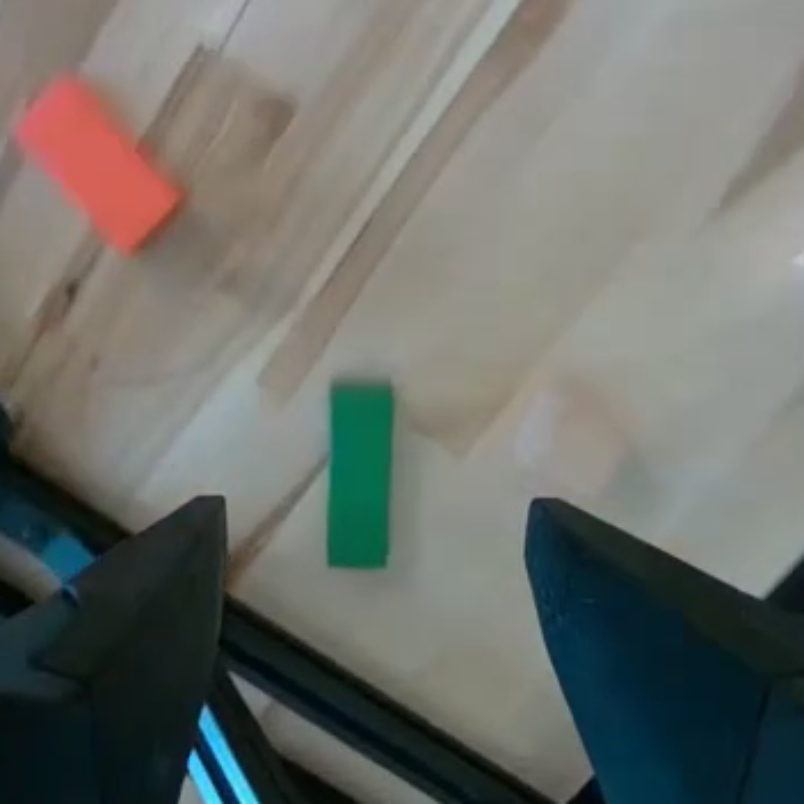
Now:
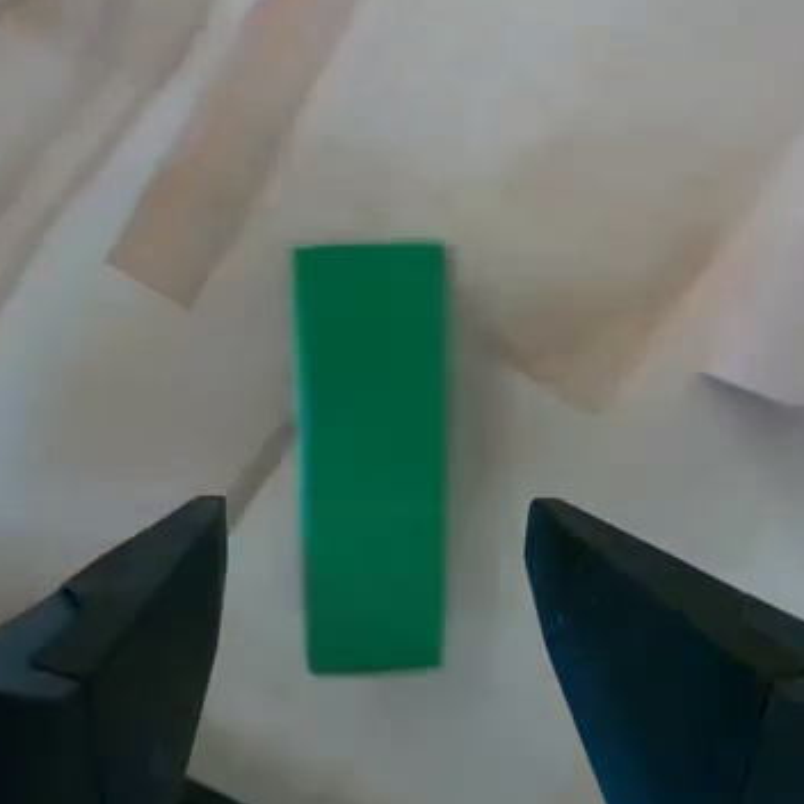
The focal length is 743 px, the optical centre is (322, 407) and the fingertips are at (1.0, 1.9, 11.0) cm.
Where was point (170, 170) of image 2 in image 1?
[282, 349]
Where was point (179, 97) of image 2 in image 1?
[287, 321]
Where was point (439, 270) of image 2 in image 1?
[388, 399]
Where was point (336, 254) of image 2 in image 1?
[348, 390]
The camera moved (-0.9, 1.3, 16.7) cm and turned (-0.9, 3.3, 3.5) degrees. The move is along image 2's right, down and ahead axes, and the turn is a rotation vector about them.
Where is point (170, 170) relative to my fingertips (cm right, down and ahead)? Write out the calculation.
Match in image 1: (282, 349)
Lens distortion: small
Corrected for the turn = (282, 349) rotated by (0.9, -3.3, -3.5) degrees = (235, 341)
Disparity in y = 341 - 170 = 171 px
Pixels from centre = 341 - 407 = -66 px
Depth = (focal length * move down - pixels from centre * move ahead) / disparity = (743 * 1.3 - (-66) * 16.7) / 171 = (965.9 - (-1102.2)) / 171 = 2068.1 / 171 = 12.1 cm
Right of the camera = (x - centre x) * depth / focal length = (170 - 322) * 12.1 / 743 = -2.5 cm
Down from the camera = (y - centre y) * depth / focal length = (170 - 407) * 12.1 / 743 = -3.9 cm
From the fingertips = (right, down, depth) - fingertips = (-2.5, -3.9, 12.1) - (1.0, 1.9, 11.0) = (-3.5, -5.8, 1.1) cm
Between the fingers? no
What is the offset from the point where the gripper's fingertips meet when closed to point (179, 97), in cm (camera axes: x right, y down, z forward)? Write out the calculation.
Match in image 1: (287, 321)
Lens distortion: small
Corrected for the turn = (287, 321) rotated by (0.9, -3.3, -3.5) degrees = (238, 312)
Disparity in y = 312 - 97 = 215 px
Pixels from centre = 312 - 407 = -95 px
Depth = (focal length * move down - pixels from centre * move ahead) / disparity = (743 * 1.3 - (-95) * 16.7) / 215 = (965.9 - (-1586.5)) / 215 = 2552.4 / 215 = 11.9 cm
Right of the camera = (x - centre x) * depth / focal length = (179 - 322) * 11.9 / 743 = -2.3 cm
Down from the camera = (y - centre y) * depth / focal length = (97 - 407) * 11.9 / 743 = -5.0 cm
From the fingertips = (right, down, depth) - fingertips = (-2.3, -5.0, 11.9) - (1.0, 1.9, 11.0) = (-3.3, -6.9, 0.9) cm
Between the fingers? no
